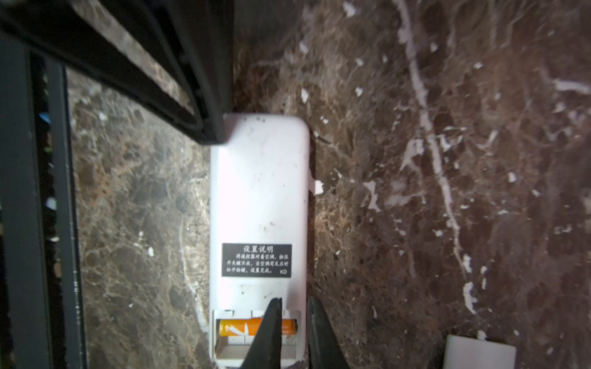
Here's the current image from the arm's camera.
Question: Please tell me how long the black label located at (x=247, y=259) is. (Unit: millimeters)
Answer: Roughly 37 millimeters at its longest.

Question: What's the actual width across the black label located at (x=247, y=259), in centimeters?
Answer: About 1.6 centimeters.

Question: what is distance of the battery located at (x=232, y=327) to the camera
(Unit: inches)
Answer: Somewhere near 4.5 inches.

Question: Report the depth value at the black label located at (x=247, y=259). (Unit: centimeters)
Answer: Looks like 11.0 centimeters.

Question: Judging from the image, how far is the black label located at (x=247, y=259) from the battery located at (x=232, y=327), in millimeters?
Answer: About 38 millimeters.

